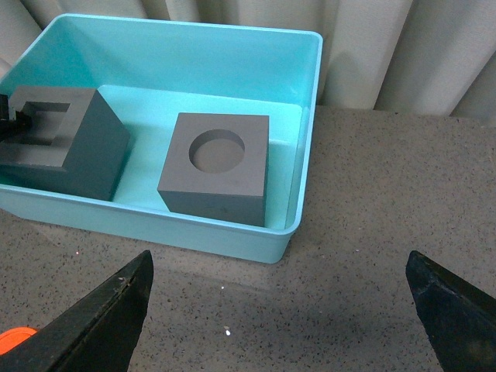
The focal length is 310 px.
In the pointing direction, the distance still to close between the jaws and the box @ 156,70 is 0.36 m.
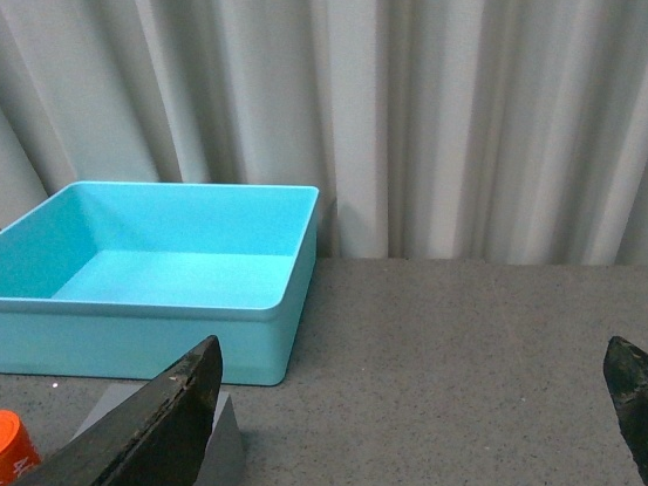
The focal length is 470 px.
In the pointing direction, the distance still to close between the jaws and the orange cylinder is 0.11 m.
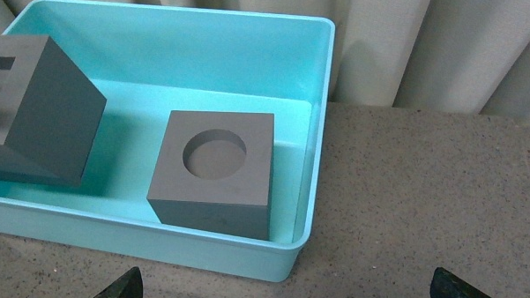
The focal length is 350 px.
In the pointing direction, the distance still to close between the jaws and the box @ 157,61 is 0.35 m.
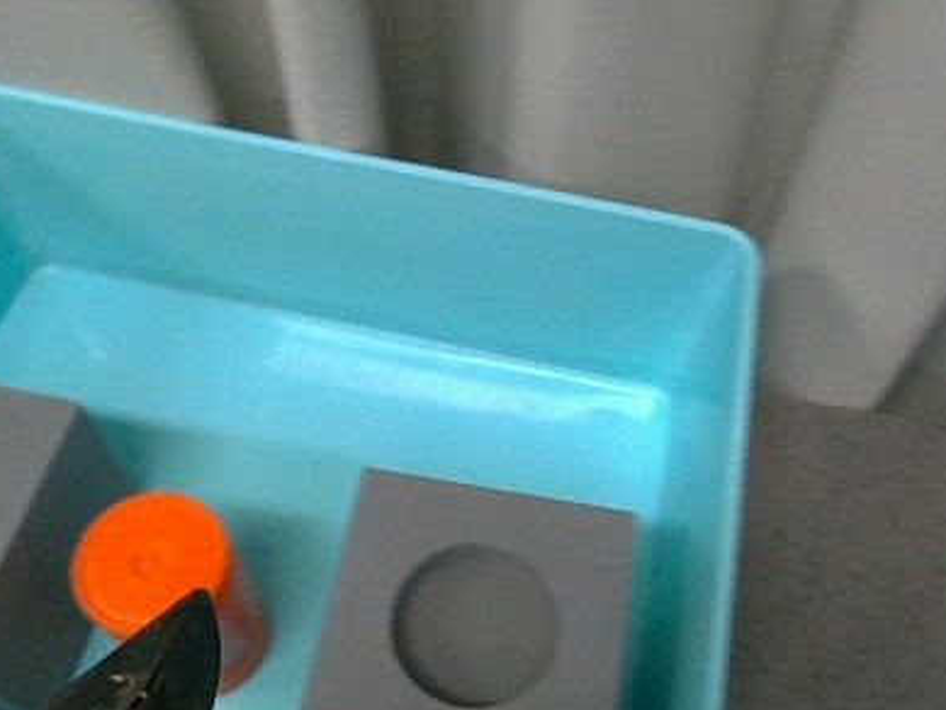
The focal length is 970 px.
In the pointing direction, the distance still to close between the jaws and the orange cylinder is 0.16 m.
